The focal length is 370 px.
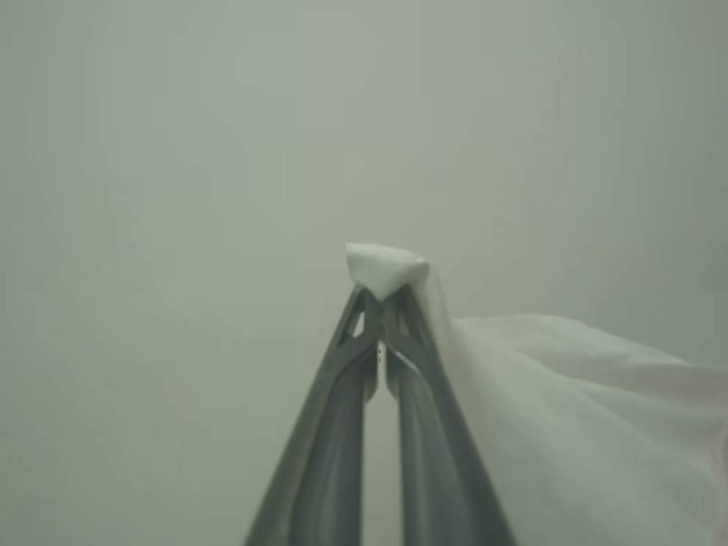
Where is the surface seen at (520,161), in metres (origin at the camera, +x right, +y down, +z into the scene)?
(0.227, -0.163, 0.520)

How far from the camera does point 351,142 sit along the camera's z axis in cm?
50.9

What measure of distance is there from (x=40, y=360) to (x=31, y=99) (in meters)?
0.341

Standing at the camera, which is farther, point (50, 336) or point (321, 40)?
point (321, 40)

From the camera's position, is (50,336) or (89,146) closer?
(50,336)

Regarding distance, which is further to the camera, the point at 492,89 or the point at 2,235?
the point at 492,89

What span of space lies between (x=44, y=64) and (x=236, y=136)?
0.932 ft

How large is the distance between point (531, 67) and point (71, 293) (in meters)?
0.705

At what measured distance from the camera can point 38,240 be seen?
450mm

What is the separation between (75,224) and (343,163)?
32.9 cm

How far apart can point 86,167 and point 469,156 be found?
0.498 metres

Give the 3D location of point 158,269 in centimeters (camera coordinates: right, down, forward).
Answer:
(-23.6, -0.4, 44.7)

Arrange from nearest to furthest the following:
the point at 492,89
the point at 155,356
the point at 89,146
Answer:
the point at 155,356 < the point at 89,146 < the point at 492,89

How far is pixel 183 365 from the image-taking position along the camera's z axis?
1.388ft

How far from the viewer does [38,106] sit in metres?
0.491

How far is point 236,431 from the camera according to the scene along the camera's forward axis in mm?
418

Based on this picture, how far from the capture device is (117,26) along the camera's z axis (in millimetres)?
525

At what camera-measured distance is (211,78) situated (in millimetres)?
519

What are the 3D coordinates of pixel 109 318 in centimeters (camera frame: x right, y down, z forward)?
(-28.2, 5.1, 43.2)

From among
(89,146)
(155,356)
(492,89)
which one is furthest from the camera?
(492,89)

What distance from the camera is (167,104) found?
505mm

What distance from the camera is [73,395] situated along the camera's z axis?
1.365 ft

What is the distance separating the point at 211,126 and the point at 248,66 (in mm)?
109
